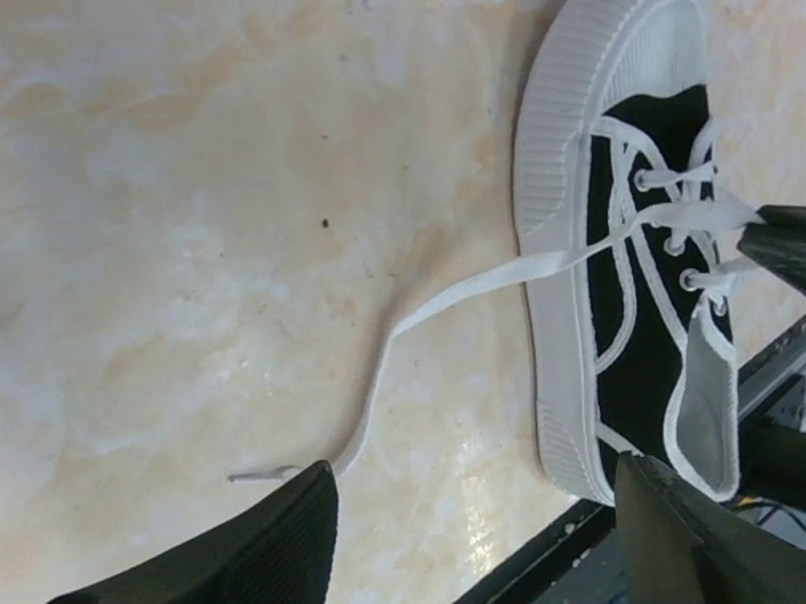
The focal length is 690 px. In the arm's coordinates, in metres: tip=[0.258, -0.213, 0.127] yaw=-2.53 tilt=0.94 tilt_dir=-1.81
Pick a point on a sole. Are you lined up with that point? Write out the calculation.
Sole: at (589, 32)
Going straight down, the gripper lands at: (231, 367)
Gap right in the image: about 0.139 m
Gap up in the image: about 0.111 m
Image right, in the arm's axes = (cos(yaw), sin(yaw)) = (cos(-2.53), sin(-2.53)) = (-0.819, -0.574)
Image up, in the arm's axes = (-sin(yaw), cos(yaw)) = (0.574, -0.819)
Move = gap right * image right + gap up * image up = 0.139 * (-0.819, -0.574) + 0.111 * (0.574, -0.819) = (-0.050, -0.171) m
Goal = tip + move = (0.258, -0.213) + (-0.050, -0.171) = (0.208, -0.384) m
Length of the move = sqrt((-0.050)^2 + (-0.171)^2) = 0.178 m
Lined up (within 0.02 m)? 0.178 >= 0.02, so no
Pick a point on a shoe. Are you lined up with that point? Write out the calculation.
Shoe: at (635, 358)
Going straight down, the gripper lands at: (231, 367)
Gap right in the image: about 0.156 m
Gap up in the image: about -0.018 m
Image right, in the arm's axes = (cos(yaw), sin(yaw)) = (cos(-2.53), sin(-2.53)) = (-0.819, -0.574)
Image up, in the arm's axes = (-sin(yaw), cos(yaw)) = (0.574, -0.819)
Move = gap right * image right + gap up * image up = 0.156 * (-0.819, -0.574) + (-0.018) * (0.574, -0.819) = (-0.138, -0.075) m
Goal = tip + move = (0.258, -0.213) + (-0.138, -0.075) = (0.120, -0.288) m
Length of the move = sqrt((-0.138)^2 + (-0.075)^2) = 0.157 m
Lined up (within 0.02 m)? 0.157 >= 0.02, so no
